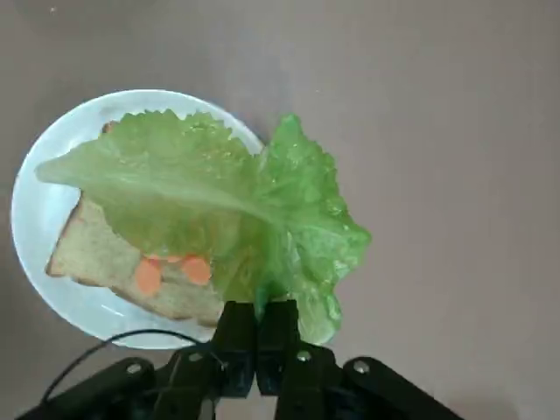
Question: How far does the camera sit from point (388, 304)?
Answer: 294 mm

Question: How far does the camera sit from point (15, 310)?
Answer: 248 mm

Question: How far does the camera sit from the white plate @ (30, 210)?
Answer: 222 mm

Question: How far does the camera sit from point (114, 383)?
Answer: 91 mm

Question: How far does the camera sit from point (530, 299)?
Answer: 316 mm

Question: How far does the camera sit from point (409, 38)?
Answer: 257 mm

